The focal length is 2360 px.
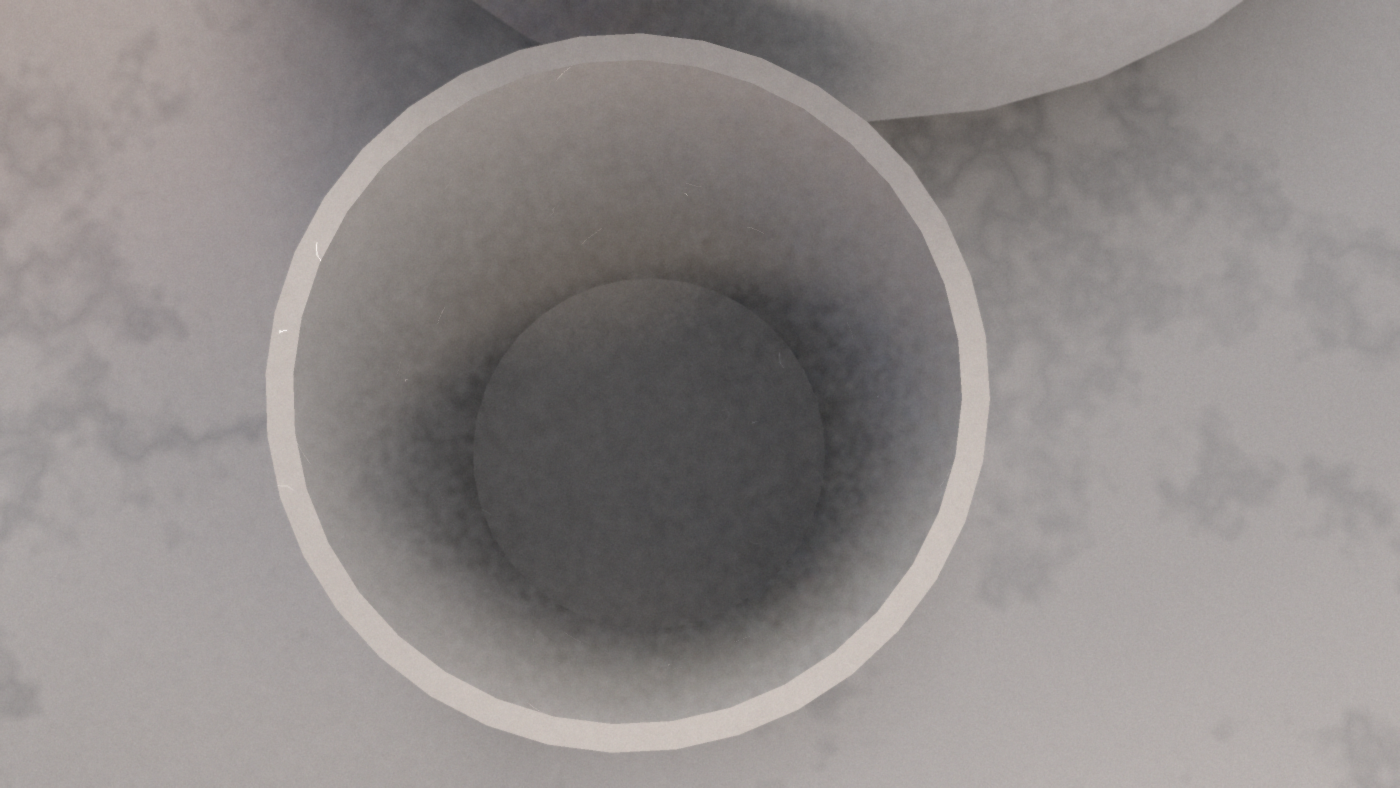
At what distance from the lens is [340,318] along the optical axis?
0.27 metres

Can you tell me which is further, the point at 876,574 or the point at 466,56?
the point at 466,56

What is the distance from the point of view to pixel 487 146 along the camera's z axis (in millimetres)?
272

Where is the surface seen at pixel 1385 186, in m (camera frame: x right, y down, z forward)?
(0.097, -0.029, 0.334)

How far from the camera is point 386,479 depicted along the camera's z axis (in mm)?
284

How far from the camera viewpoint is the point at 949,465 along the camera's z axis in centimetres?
25.5

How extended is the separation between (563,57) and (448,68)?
3.23 inches

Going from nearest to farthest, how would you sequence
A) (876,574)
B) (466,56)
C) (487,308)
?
(876,574) < (487,308) < (466,56)

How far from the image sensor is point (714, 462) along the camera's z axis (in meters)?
0.33

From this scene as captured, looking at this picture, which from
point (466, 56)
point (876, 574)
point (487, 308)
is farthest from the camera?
point (466, 56)

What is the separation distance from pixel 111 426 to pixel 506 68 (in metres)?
0.10

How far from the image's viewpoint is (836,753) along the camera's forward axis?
0.33m

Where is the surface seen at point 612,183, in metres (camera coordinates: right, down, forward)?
(-0.011, -0.026, 0.294)

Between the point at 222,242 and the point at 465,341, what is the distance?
4.6 centimetres

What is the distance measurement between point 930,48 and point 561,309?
0.219ft

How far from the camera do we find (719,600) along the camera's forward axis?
324 mm

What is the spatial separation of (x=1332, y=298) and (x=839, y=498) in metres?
0.08

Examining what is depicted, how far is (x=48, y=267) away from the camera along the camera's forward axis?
0.34m

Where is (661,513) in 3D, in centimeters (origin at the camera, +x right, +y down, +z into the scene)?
(-0.5, 1.7, 32.6)

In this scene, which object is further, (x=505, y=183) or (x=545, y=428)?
(x=545, y=428)

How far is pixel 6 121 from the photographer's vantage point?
0.34 metres

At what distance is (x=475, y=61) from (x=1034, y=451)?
0.318 feet
